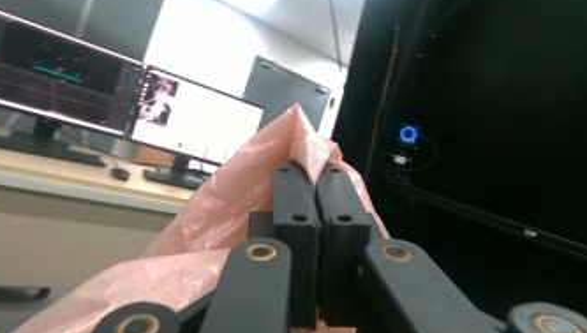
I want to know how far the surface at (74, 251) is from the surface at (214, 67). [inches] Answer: about 140.0 in
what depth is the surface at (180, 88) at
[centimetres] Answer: about 172.3 cm
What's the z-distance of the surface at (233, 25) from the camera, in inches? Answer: about 178.8 in
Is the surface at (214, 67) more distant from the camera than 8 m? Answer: no
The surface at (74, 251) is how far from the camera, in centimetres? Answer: about 130.6 cm
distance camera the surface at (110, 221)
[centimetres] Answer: about 134.3 cm
